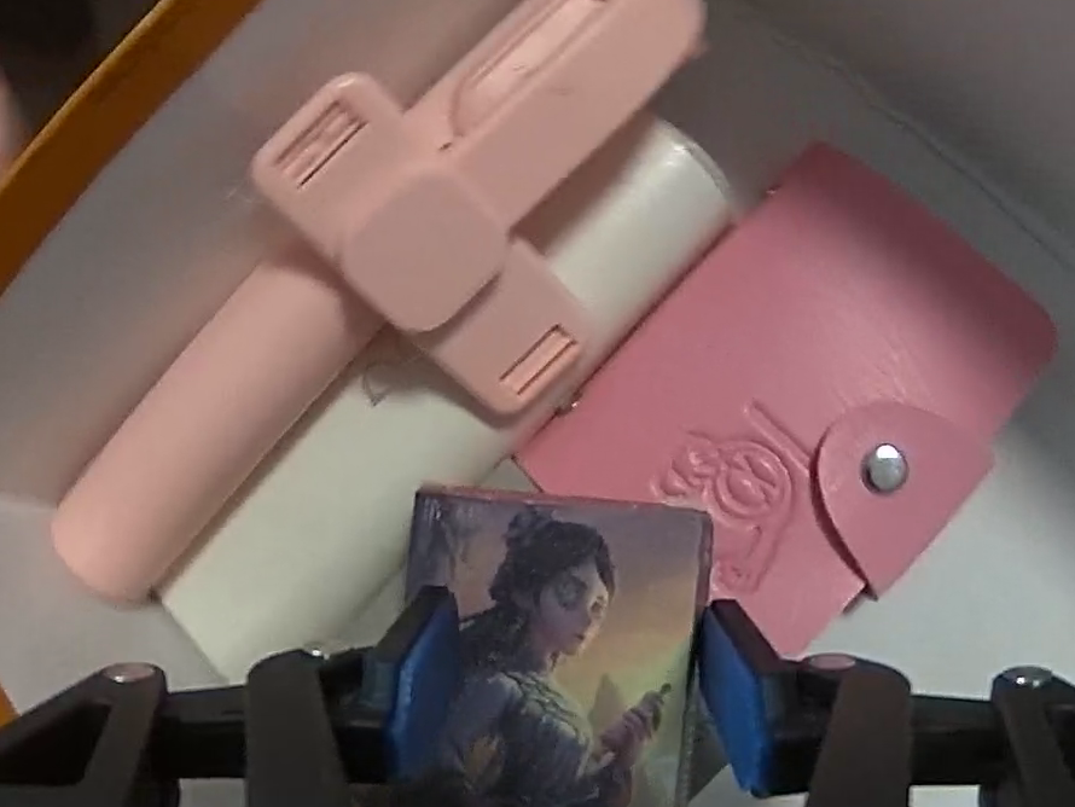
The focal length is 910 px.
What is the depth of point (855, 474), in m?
0.18
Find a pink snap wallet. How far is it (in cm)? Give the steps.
Pixel: (821, 387)
Edge pixels: (672, 292), (941, 530)
Size in pixels = √((941 − 672)² + (530 − 292)²) = 359 px
Real size ≈ 7.9 cm
Depth = focal length × real size ÷ size in pixels = 910 × 7.9 ÷ 359 = 20.0 cm
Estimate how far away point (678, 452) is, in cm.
19.2
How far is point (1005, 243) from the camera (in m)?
0.20
